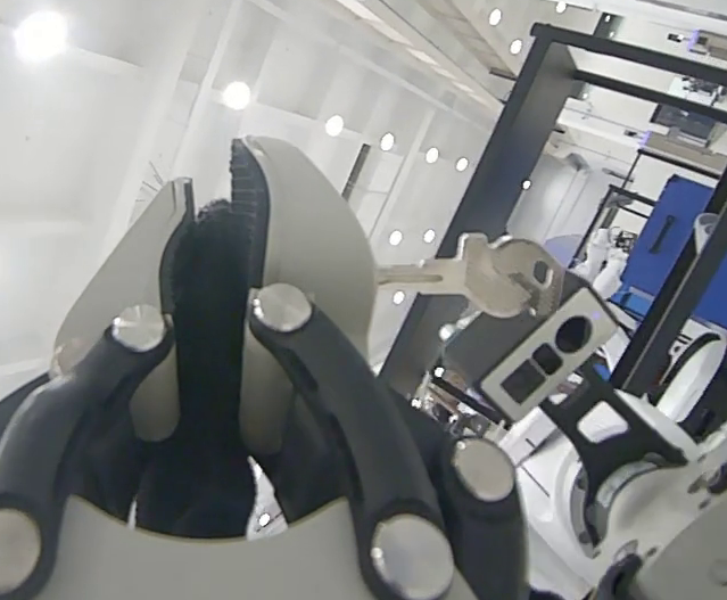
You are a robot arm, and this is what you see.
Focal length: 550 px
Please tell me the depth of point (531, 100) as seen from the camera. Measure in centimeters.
Around 92.2 cm.
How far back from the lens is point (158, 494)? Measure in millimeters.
Around 101 mm.
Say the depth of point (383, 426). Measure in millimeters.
Around 79 mm.
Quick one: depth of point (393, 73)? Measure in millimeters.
Around 5431 mm.
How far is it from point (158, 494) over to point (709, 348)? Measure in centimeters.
Around 314.6 cm.
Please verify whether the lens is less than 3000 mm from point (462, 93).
No.
